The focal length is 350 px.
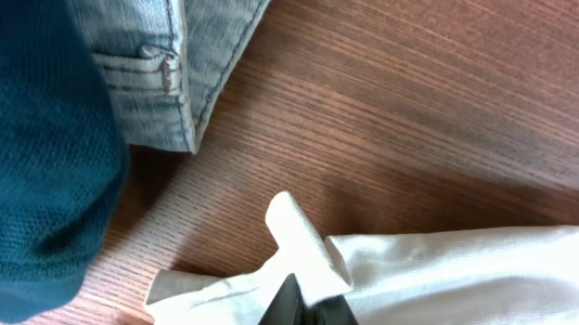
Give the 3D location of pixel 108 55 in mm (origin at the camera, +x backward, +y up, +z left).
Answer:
(-81, 24, 40)

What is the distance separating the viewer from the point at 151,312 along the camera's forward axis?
152mm

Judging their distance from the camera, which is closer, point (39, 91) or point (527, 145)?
point (39, 91)

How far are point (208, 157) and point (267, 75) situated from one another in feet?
0.133

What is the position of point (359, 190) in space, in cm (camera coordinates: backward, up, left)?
(-14.6, -1.2, -3.0)

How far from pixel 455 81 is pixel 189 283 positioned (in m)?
0.138

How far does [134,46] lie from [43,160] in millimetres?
30

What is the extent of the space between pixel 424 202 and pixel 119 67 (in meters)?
0.122

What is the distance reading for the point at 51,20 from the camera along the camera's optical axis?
0.066m

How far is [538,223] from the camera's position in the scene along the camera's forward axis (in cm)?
14.8

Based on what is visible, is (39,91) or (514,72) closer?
(39,91)

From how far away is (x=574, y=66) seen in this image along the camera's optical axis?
0.440 ft

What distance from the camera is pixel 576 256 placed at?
14.3 cm

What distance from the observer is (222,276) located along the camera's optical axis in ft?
0.511

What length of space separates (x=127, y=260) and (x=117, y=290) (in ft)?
0.051

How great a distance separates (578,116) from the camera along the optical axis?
0.138 m

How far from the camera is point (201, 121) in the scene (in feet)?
0.422

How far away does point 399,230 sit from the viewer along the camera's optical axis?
5.89 inches

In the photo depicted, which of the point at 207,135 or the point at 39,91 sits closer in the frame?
the point at 39,91

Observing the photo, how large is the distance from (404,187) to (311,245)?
67 mm

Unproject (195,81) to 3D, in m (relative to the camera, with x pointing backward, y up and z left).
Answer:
(-0.125, 0.028, 0.032)
